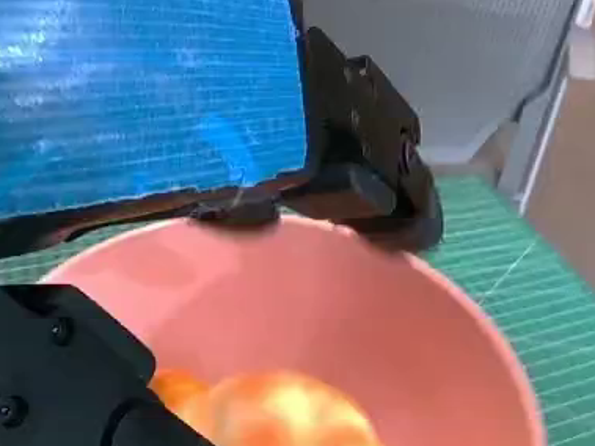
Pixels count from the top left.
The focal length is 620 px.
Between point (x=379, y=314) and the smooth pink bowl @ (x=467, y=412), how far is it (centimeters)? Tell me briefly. Best guess: 6.1 cm.
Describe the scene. A pink bowl with a shiny orange-brown item inside sits on a green surface with pale lines. Black gripper parts, one with a blue ribbed covering, reach over the bowl. A grey panel stands in the background.
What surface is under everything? A green mat with pale lines
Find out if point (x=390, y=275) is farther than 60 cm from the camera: No.
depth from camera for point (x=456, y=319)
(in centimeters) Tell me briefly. I'd say 25.9 cm.
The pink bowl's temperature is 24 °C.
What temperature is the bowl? 24 °C
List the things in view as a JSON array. ["pink bowl", "shiny orange-brown item", "black gripper parts", "blue ribbed panel", "green lined mat", "grey mesh panel"]
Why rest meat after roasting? Resting helps the meat keep more of its juices when it is cut.
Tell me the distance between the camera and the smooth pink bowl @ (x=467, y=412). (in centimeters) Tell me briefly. 24.8 cm.
